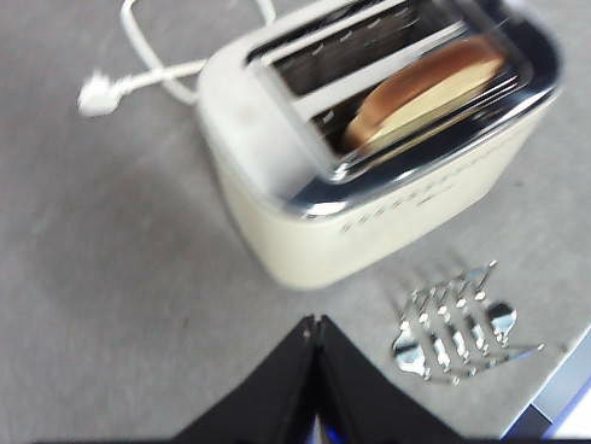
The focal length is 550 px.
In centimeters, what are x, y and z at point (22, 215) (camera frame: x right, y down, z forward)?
(-25.5, -0.6, 52.5)

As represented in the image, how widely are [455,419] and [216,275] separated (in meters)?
0.240

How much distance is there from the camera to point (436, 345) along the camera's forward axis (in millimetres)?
476

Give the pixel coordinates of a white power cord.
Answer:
(140,42)

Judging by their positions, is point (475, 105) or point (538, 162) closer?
point (475, 105)

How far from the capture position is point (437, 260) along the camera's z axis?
0.508 metres

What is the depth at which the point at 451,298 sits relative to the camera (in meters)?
0.493

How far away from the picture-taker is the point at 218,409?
8.8 cm

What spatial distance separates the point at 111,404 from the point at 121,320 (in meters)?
0.070

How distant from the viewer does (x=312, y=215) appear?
1.080 feet

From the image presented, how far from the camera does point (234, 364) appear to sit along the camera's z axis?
0.470m

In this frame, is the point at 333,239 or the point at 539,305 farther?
the point at 539,305

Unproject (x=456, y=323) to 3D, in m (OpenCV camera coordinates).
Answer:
(0.144, 0.091, 0.484)

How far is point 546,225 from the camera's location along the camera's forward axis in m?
0.521

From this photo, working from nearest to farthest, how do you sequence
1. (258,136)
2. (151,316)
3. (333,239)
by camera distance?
(258,136)
(333,239)
(151,316)

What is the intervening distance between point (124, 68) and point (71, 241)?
198mm

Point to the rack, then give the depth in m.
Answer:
(451, 323), 0.484 m

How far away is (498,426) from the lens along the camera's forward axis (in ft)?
1.478

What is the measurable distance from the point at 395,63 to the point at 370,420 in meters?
0.329
